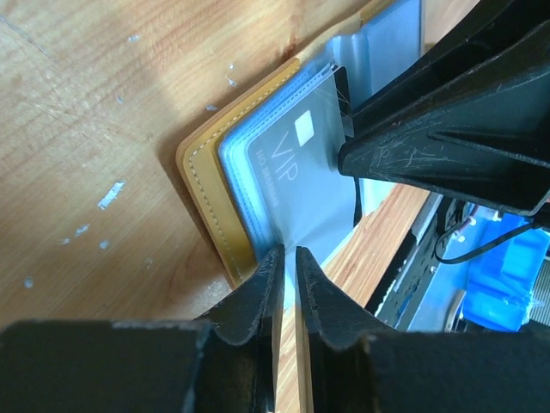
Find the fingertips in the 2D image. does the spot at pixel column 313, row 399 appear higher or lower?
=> lower
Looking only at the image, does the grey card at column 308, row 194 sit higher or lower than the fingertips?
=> higher
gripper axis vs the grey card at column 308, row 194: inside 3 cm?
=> yes
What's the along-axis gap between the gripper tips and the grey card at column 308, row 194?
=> 1.7 cm
